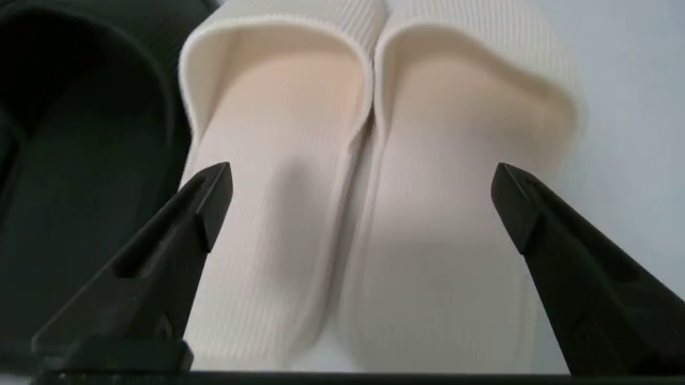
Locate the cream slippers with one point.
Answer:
(279,246)

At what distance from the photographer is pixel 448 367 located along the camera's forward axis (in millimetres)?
153
